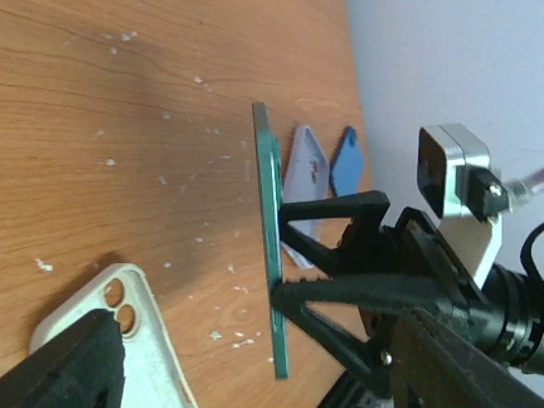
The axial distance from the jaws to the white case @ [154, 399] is 5.2 inches.
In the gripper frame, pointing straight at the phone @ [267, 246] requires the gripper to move down.
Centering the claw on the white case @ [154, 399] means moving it 2.3 inches to the left and 7.0 inches down.
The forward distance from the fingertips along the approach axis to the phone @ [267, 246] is 5.2 inches.
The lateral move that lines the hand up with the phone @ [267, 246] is 0.2 inches to the right.
